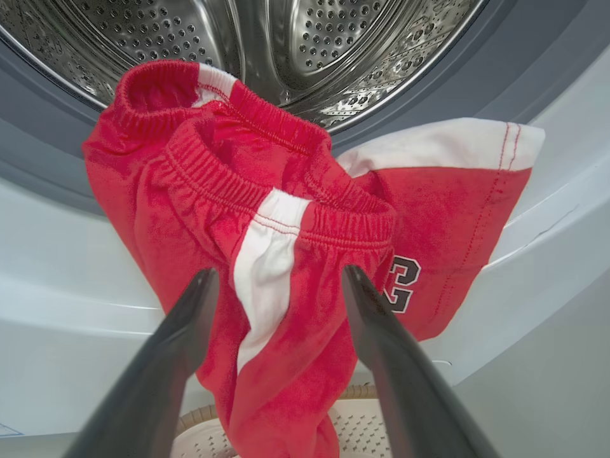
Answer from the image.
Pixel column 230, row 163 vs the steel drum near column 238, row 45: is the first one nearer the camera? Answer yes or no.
Yes

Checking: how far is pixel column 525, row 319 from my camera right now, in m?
0.30 meters

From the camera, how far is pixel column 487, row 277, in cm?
22 centimeters

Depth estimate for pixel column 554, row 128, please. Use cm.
17 centimeters

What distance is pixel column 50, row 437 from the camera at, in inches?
13 inches

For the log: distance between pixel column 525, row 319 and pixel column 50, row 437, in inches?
21 inches

